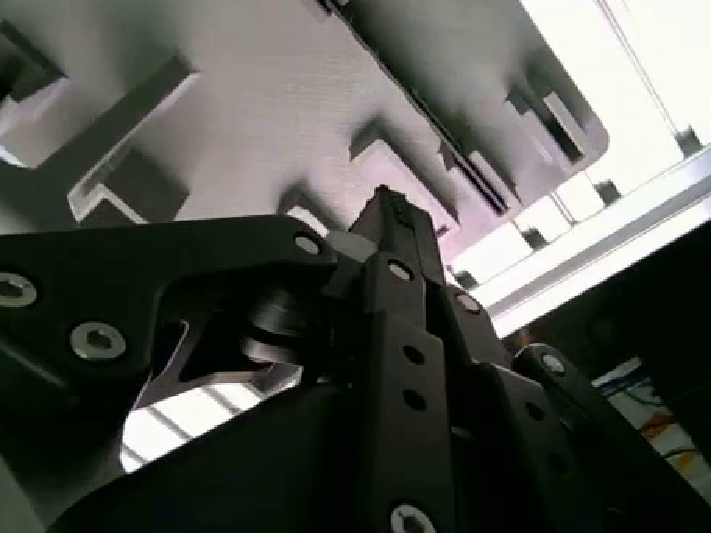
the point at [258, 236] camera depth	11.2 centimeters
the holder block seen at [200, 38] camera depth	24.9 centimeters
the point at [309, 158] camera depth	27.5 centimeters
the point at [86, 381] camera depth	7.1 centimeters
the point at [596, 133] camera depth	26.7 centimeters
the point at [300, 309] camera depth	11.5 centimeters
